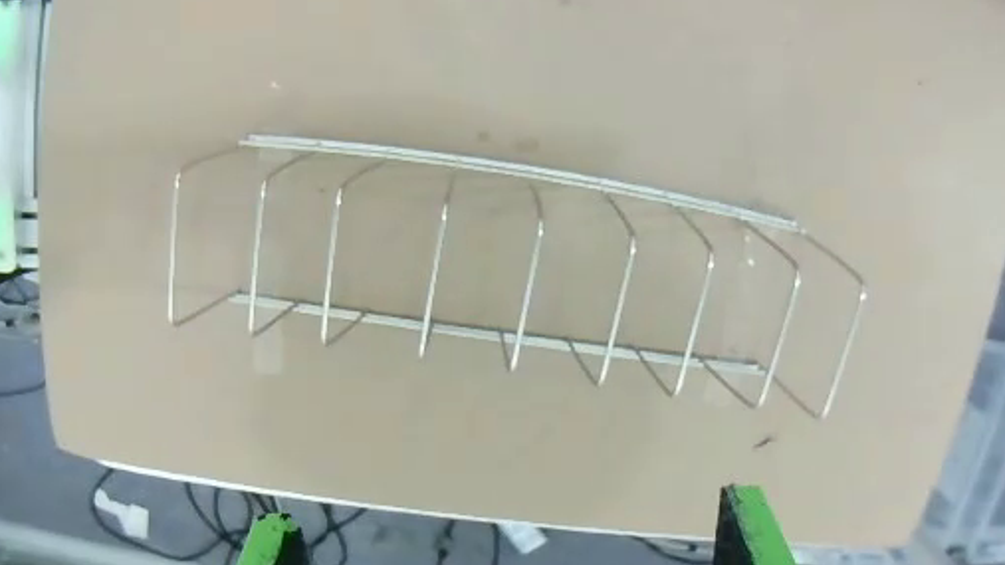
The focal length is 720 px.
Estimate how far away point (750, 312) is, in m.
0.396
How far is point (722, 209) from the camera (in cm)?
37.4
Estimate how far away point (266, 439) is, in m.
0.410
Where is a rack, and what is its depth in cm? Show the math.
Pixel: (669, 367)
Edge pixels: (503, 352), (530, 166)
Size in pixels = √((530 - 503)² + (352 - 166)²) = 188 px
True size ≈ 10.3 cm
Depth = focal length × true size / size in pixels = 720 × 10.3 / 188 = 39.4 cm
